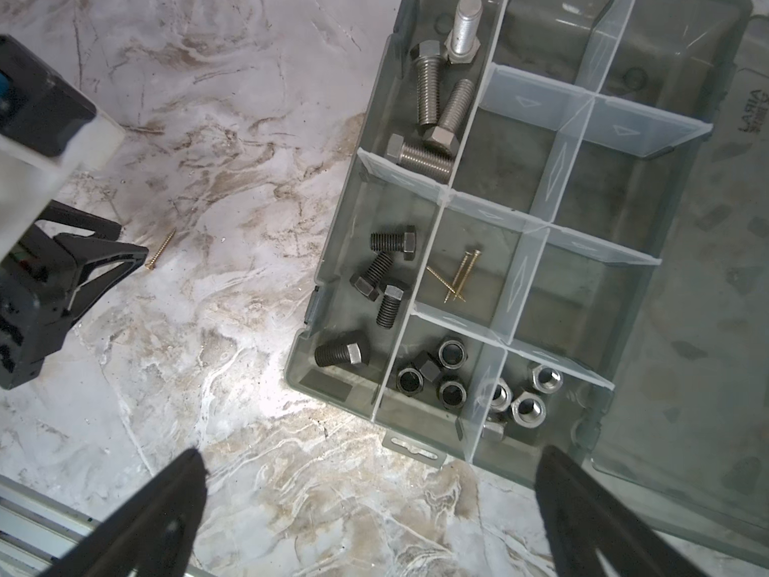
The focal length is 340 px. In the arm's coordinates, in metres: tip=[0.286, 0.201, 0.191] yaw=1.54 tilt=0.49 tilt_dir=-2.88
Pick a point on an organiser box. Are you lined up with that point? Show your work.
Organiser box: at (340, 224)
Going straight down, the gripper lands at: (397, 360)
Offset right in the image ≈ -0.042 m
Offset up in the image ≈ 0.083 m
Image right, in the arm's axes = (cos(yaw), sin(yaw)) = (cos(1.54), sin(1.54)) = (0.031, 1.000)
Image up, in the arm's axes = (-sin(yaw), cos(yaw)) = (-1.000, 0.031)
Move = offset right × image right + offset up × image up = -0.042 × (0.031, 1.000) + 0.083 × (-1.000, 0.031) = (-0.084, -0.039) m
Goal = tip + move = (0.286, 0.201) + (-0.084, -0.039) = (0.202, 0.162) m
Distance to move = √((-0.084)² + (-0.039)²) = 0.093 m
Lined up (within 0.02 m)? 0.093 ≥ 0.02, so no
